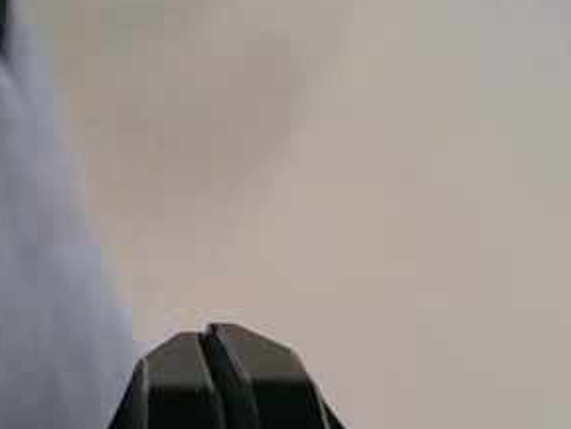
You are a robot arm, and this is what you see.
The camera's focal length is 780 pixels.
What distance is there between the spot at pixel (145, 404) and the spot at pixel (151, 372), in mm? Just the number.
7
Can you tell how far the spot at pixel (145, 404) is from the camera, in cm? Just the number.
7.1
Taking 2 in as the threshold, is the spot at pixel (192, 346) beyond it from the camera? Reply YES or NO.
YES
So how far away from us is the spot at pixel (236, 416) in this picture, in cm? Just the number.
7.1
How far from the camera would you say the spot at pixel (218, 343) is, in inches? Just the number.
3.3
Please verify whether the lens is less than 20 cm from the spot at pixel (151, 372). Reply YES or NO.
YES
